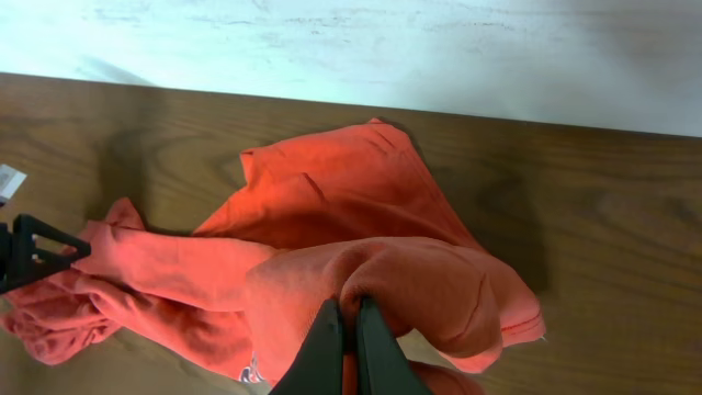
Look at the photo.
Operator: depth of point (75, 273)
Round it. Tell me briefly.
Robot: 0.45 m from the camera.
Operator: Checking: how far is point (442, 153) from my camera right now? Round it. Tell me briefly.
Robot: Depth: 0.40 m.
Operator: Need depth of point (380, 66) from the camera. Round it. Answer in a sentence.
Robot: I'd say 0.36 m.
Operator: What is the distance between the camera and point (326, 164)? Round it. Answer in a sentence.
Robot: I'd say 0.43 m.
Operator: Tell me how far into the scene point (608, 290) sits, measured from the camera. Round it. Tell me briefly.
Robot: 0.32 m.
